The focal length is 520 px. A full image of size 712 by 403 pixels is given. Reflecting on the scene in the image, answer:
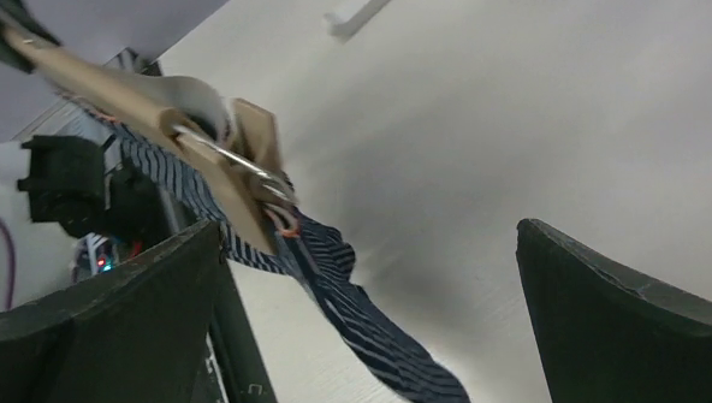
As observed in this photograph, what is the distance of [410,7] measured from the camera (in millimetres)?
577

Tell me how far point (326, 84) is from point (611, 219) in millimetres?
334

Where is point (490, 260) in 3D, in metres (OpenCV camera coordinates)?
(0.114, 0.049, 0.440)

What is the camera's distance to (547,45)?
486 millimetres

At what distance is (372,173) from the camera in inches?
20.54

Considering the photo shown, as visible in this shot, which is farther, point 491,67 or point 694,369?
point 491,67

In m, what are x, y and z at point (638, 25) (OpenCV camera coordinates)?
(0.257, -0.160, 0.454)

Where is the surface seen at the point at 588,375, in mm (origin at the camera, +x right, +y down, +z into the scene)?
(46, 34, 102)

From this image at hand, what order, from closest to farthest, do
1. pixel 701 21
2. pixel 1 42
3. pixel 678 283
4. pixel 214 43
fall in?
pixel 1 42 < pixel 678 283 < pixel 701 21 < pixel 214 43

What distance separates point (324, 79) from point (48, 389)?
21.50 inches

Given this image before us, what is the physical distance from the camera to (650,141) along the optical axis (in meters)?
0.415

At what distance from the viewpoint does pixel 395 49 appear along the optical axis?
56.4 centimetres

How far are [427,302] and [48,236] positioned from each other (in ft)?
1.742

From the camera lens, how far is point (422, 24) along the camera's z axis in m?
0.560

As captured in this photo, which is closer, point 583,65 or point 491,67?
point 583,65

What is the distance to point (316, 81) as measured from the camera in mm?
599

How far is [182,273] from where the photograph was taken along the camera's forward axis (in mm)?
121

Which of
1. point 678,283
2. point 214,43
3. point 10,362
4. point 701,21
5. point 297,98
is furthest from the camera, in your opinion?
point 214,43

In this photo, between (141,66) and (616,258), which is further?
(141,66)

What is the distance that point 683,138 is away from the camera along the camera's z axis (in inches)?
15.95

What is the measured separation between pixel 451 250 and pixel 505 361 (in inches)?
3.97

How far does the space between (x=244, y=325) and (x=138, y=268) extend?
0.444 metres

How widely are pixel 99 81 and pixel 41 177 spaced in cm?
36.1
